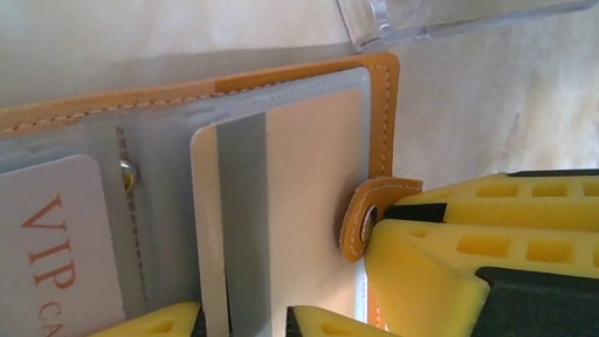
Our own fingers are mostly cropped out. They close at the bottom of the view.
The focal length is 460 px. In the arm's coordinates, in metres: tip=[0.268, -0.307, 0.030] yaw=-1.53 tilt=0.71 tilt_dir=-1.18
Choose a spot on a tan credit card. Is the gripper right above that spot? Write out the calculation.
Tan credit card: pixel (317, 188)
Where the gripper would land: (243, 322)
Offset right in the picture ≈ 0.023 m
Offset up in the picture ≈ 0.024 m
Picture right, in the arm's axes = (cos(yaw), sin(yaw)) = (cos(-1.53), sin(-1.53)) = (0.041, -0.999)
Picture up, in the arm's axes = (-sin(yaw), cos(yaw)) = (0.999, 0.041)
Move = offset right × picture right + offset up × picture up = 0.023 × (0.041, -0.999) + 0.024 × (0.999, 0.041) = (0.025, -0.022) m
Target = tip + move = (0.268, -0.307) + (0.025, -0.022) = (0.293, -0.329) m
Distance to move = √(0.025² + (-0.022)²) = 0.033 m
Lined up (within 0.02 m)? 0.033 ≥ 0.02, so no
